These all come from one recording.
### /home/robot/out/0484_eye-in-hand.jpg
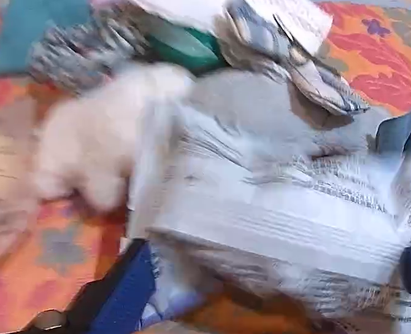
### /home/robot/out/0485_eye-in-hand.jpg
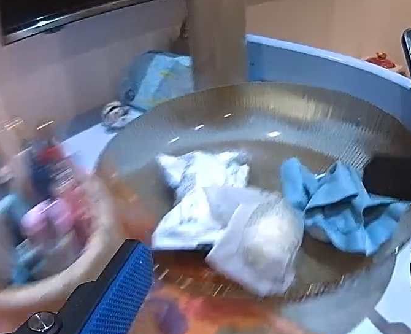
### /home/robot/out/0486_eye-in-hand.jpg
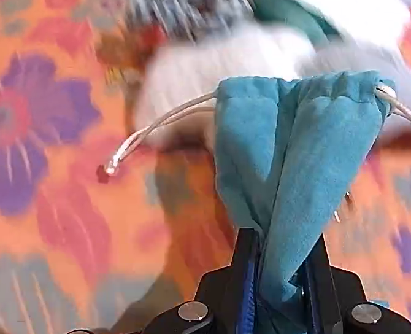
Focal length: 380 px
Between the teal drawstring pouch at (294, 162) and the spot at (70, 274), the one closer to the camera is the teal drawstring pouch at (294, 162).
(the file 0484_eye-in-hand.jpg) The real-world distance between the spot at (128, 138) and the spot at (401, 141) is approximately 0.126 m.
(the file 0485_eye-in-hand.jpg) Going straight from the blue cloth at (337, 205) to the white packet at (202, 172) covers 0.111 m.
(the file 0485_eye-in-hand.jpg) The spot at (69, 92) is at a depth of 0.523 m.
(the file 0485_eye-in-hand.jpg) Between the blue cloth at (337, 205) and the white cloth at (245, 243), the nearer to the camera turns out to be the white cloth.
